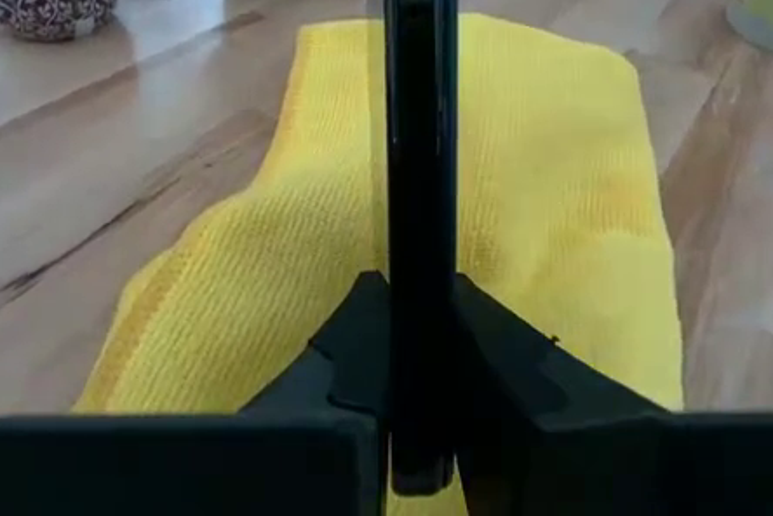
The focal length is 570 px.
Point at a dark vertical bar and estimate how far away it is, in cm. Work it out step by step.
Pixel: (425, 166)
Edges: (389, 191), (455, 191)
Apparent size = 455 − 389 = 66 px
Actual size ≈ 1.0 cm
Distance from the camera = focal length × actual size / apparent size = 570 × 1.0 / 66 = 8.6 cm
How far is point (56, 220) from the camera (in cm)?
23.3
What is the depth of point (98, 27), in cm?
36.8
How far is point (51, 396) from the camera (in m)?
0.18
